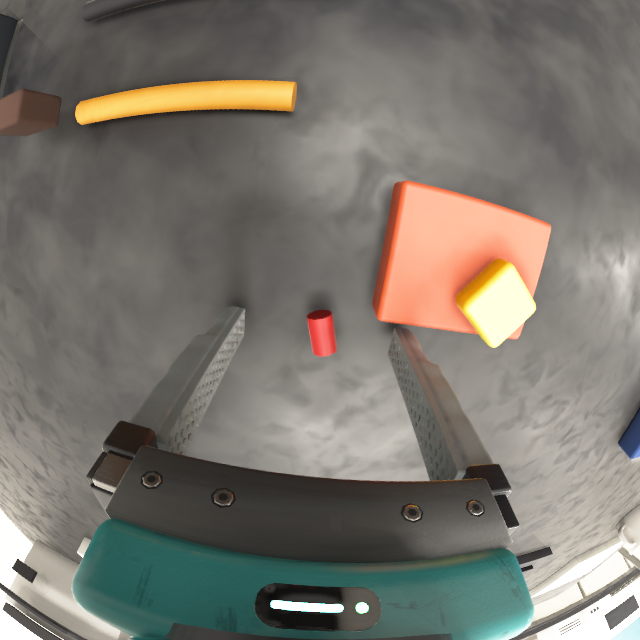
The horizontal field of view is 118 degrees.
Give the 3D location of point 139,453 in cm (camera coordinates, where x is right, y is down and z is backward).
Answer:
(-3.9, 2.9, -5.5)

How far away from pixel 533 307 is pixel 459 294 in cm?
4.1

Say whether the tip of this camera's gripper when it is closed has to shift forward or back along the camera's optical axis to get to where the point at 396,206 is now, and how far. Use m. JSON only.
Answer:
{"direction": "back", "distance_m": 0.034}

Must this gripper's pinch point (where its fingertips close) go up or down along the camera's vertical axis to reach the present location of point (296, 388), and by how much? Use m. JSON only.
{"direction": "down", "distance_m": 0.038}

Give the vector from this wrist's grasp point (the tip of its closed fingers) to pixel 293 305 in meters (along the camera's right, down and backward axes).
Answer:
(-0.014, -0.014, -0.005)

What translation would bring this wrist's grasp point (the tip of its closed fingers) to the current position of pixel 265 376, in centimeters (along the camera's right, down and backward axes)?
(-3.4, 2.9, -2.4)

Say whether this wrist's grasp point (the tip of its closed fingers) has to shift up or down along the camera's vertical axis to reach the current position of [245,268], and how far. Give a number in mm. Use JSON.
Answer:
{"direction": "up", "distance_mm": 34}

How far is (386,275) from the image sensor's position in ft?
0.473

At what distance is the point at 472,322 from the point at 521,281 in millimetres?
32

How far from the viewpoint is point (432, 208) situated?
0.425ft

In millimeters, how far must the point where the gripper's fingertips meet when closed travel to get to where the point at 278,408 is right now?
69

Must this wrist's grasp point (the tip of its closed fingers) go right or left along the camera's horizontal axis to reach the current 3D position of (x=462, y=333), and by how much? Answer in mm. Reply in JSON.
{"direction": "right", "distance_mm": 89}

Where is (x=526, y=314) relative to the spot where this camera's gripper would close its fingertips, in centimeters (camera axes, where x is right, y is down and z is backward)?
(10.5, -0.9, 3.6)

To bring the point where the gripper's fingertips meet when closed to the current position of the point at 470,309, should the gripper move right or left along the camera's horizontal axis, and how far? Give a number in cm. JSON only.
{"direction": "right", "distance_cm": 7.1}

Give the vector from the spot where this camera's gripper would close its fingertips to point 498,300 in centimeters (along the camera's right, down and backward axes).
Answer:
(8.5, -1.6, 3.9)

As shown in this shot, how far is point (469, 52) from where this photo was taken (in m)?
0.112

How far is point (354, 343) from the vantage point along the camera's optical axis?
18.2 centimetres

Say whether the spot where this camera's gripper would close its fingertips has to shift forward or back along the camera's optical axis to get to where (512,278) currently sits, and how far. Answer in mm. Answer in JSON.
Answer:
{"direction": "back", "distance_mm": 43}

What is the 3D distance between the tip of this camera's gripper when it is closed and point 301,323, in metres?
0.014

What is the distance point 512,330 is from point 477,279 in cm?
3.2
